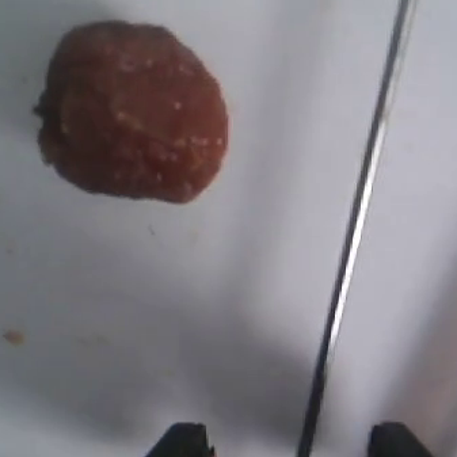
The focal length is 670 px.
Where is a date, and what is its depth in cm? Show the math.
Location: (134, 110)
Edge pixels: (122, 197), (143, 25)
Size in pixels = √((143 - 122)² + (197 - 25)²) = 173 px
Physical size ≈ 2.3 cm
Depth = focal length · physical size / size in pixels = 670 · 2.3 / 173 = 8.9 cm
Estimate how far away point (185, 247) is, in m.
0.12
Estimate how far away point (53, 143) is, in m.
0.09
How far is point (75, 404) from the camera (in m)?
0.13
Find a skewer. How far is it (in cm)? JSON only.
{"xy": [347, 246], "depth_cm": 12.0}
